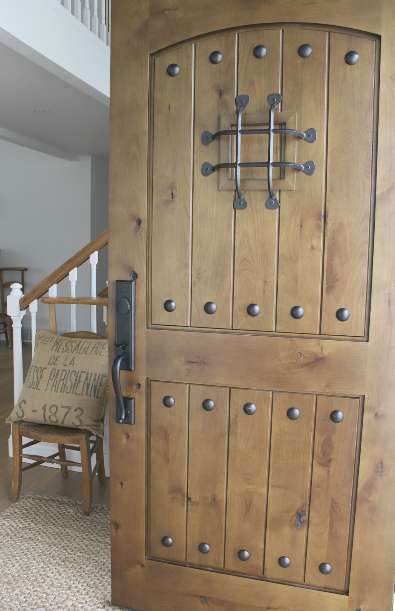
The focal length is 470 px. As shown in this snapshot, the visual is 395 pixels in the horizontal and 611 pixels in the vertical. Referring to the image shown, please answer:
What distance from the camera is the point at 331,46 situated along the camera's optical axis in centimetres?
130

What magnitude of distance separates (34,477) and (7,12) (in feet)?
9.02

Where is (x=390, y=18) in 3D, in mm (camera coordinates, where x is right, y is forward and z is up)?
(512, 1258, 762)

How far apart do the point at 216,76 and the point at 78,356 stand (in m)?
1.55

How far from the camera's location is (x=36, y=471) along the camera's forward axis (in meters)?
2.81

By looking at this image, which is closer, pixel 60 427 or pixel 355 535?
pixel 355 535

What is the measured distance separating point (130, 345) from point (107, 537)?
1.14 metres

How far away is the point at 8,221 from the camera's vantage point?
6863mm

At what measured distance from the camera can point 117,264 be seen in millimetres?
1515

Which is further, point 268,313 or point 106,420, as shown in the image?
point 106,420

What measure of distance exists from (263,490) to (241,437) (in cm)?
18

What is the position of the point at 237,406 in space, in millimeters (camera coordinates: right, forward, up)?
(123, 1465, -312)

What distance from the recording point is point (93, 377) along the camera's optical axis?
2.37 meters

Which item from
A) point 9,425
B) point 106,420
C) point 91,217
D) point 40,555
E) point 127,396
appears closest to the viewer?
point 127,396

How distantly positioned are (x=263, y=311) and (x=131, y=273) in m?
0.43

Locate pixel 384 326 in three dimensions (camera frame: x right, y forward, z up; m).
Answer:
(0.53, 1.34, -0.06)

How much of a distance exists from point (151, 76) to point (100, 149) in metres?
5.12

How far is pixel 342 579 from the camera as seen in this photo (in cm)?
144

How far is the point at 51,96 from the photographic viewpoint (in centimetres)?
420

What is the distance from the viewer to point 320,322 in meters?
1.38

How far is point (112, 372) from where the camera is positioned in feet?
4.78

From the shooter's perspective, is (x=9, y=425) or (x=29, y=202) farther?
(x=29, y=202)

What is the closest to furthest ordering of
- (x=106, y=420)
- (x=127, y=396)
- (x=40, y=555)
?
(x=127, y=396) < (x=40, y=555) < (x=106, y=420)
